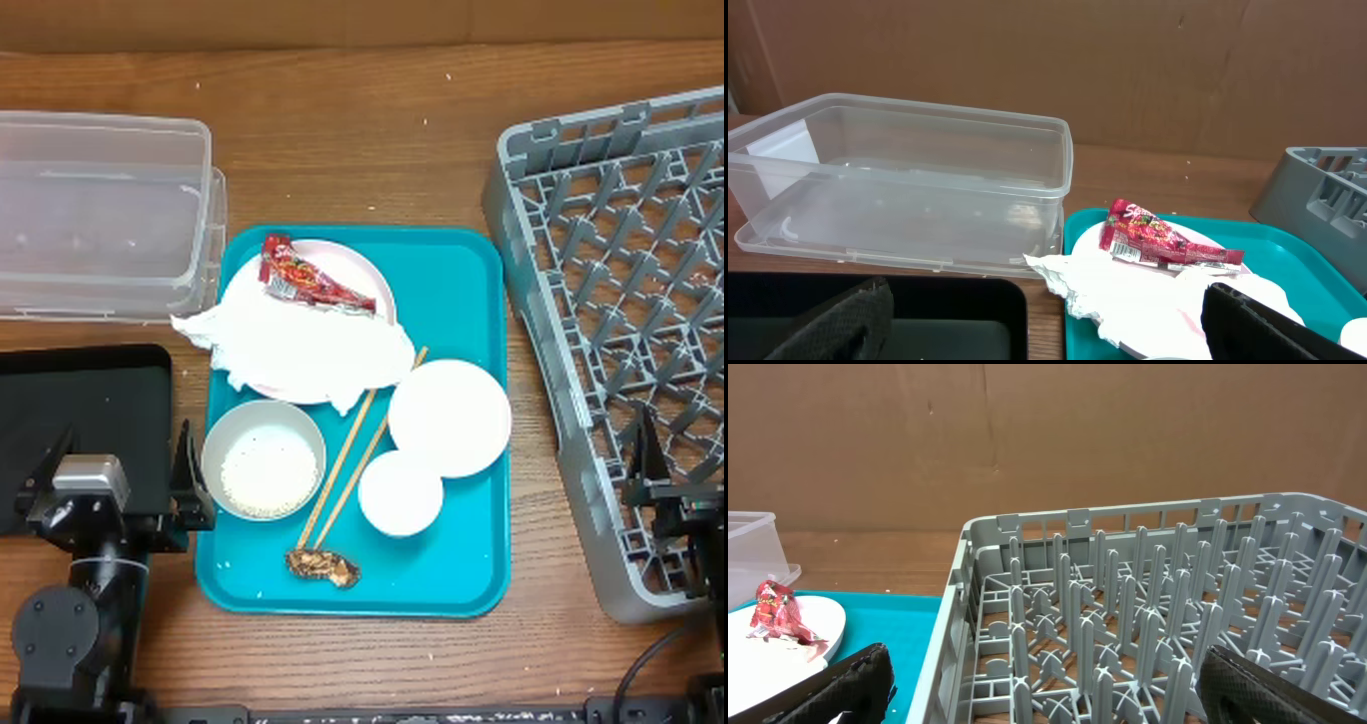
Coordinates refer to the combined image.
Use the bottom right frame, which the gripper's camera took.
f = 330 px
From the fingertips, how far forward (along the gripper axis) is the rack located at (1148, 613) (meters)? About 0.135 m, forward only.
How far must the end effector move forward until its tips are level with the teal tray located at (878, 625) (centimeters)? It's 24.3 cm.
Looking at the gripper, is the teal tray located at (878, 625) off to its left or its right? Left, I think.
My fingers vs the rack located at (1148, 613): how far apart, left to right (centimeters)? It's 7.9 cm to the right.
